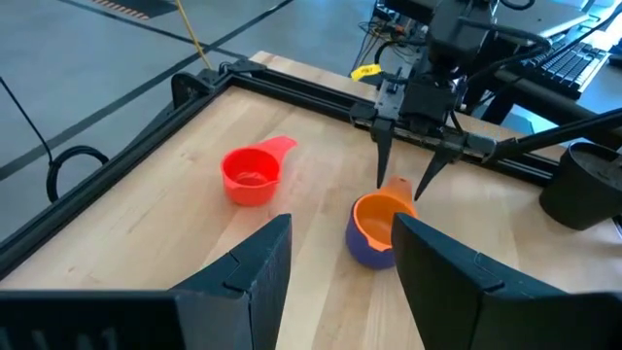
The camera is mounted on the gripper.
Question: The navy cup at (x=365, y=257) relative to the end effector axis, up/down, as seen from the wrist camera?
A) down 14.9 cm
B) up 14.9 cm
Answer: A

Question: side-to-side offset of the navy cup at (x=365, y=257) from fingertips
A) right 4.8 cm
B) left 4.8 cm
Answer: A

Question: At what distance from the camera does the navy cup at (x=365, y=257) appear?
A) 9.2 cm
B) 35.4 cm
C) 18.0 cm
Answer: B

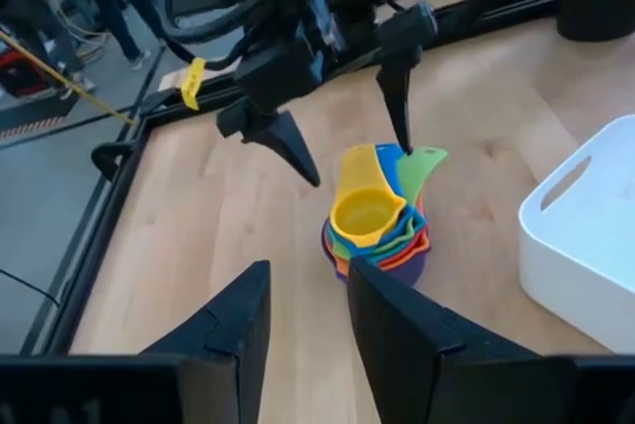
Question: side-to-side offset of the basket at (x=590, y=236) from fingertips
A) left 23.2 cm
B) right 23.2 cm
Answer: B

Question: At what distance from the camera does the basket at (x=590, y=236) appear?
A) 29.1 cm
B) 43.1 cm
Answer: A

